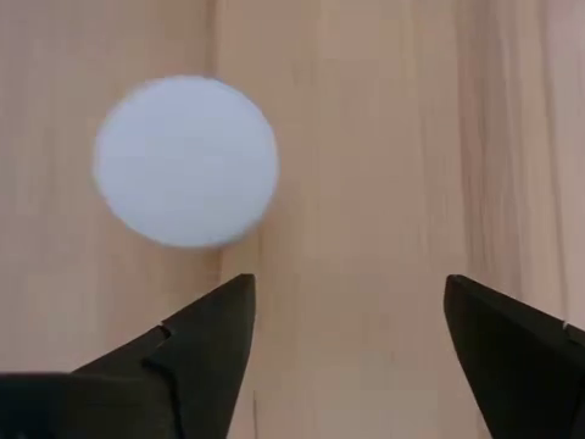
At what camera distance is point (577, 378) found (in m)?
0.057

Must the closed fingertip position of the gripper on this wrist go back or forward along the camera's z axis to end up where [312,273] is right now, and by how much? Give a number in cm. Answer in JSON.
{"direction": "forward", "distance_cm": 6.1}

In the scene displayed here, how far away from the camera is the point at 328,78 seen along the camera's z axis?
18.0 cm

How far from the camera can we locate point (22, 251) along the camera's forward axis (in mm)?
158

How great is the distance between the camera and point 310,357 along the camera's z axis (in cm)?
16.5

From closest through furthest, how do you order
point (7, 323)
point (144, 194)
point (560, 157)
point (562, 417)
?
point (562, 417) < point (144, 194) < point (7, 323) < point (560, 157)

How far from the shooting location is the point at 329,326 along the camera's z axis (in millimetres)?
168

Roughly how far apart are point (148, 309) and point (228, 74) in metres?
0.104

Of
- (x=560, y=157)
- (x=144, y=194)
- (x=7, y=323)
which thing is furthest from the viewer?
(x=560, y=157)

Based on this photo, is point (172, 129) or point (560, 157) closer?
point (172, 129)

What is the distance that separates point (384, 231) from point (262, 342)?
0.071 m

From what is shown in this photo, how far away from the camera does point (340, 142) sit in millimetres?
178

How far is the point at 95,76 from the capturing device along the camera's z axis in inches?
6.66

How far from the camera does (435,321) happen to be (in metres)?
0.173

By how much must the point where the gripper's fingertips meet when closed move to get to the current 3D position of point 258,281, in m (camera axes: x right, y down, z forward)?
(-0.032, 0.006, 0.059)

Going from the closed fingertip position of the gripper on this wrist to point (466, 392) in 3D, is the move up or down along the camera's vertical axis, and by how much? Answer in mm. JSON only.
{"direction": "down", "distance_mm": 58}

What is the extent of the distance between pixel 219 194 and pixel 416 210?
108 mm

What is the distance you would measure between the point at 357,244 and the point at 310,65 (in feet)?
0.276

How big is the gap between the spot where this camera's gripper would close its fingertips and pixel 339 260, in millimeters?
63

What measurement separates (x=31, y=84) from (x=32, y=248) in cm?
6.6

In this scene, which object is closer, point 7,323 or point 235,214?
point 235,214

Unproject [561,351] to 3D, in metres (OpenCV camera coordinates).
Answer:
(0.044, 0.022, 0.062)

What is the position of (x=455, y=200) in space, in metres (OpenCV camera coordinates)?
(0.076, -0.009, 0.180)

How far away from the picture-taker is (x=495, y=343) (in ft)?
0.259

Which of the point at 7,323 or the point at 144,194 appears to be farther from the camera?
the point at 7,323

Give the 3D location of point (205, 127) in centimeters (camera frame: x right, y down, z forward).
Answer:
(-2.2, -2.3, 10.2)

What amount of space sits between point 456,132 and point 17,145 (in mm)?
189
